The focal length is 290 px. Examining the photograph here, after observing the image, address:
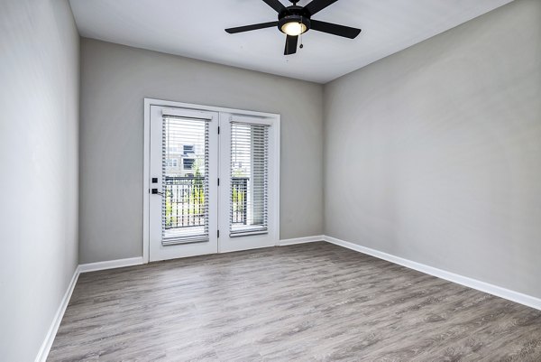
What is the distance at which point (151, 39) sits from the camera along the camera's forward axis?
3596 mm

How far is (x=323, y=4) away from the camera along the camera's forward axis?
7.97ft

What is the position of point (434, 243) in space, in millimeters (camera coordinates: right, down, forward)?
(2001, 761, 3520)

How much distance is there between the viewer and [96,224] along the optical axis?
3619 mm

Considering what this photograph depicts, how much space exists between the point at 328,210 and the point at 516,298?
9.40 feet

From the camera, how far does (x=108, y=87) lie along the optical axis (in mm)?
3678

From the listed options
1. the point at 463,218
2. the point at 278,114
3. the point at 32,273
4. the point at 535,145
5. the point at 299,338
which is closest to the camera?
the point at 32,273

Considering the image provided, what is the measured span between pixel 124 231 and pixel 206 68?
8.46 ft

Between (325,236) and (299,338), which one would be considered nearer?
(299,338)

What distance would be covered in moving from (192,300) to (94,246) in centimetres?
170

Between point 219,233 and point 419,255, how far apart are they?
9.11 feet

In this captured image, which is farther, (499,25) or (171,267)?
(171,267)

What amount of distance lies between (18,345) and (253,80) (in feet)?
13.7

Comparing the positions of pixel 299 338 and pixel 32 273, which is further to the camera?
pixel 299 338

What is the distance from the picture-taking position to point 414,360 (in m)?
1.89

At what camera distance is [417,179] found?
371 cm

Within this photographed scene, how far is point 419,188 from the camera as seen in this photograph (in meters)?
3.69

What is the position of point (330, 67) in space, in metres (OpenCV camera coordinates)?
(0.94, -1.79, 4.52)

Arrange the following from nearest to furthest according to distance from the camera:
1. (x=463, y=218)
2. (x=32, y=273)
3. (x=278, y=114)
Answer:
1. (x=32, y=273)
2. (x=463, y=218)
3. (x=278, y=114)

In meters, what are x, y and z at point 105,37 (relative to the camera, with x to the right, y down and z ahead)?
(-2.05, -1.77, 3.56)

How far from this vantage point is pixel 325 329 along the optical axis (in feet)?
7.39

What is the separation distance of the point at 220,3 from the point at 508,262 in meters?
3.84

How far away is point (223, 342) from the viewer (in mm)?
2088
